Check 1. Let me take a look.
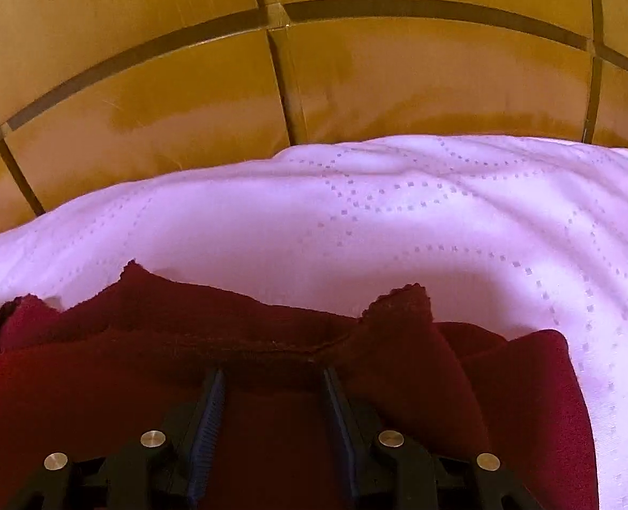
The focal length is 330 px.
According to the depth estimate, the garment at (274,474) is 3.4 in from the camera.
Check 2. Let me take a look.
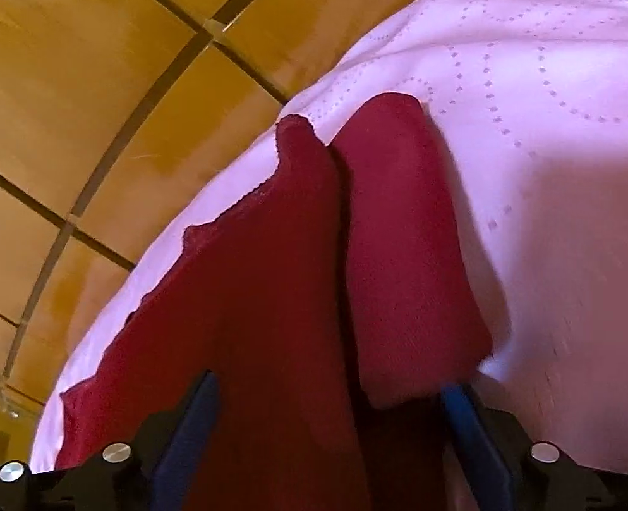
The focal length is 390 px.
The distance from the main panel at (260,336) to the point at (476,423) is 3.3 in.
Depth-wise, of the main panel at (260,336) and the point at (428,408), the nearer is the point at (428,408).
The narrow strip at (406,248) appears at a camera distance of 5.1 in.
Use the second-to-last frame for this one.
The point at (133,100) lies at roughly 11.4 in from the camera.
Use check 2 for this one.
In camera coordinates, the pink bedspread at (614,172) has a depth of 4.0 in.
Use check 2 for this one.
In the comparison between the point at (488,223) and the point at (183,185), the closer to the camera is the point at (488,223).
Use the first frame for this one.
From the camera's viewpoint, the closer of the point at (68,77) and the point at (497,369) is the point at (497,369).
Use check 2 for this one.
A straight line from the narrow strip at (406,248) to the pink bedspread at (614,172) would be 3.1 in long.
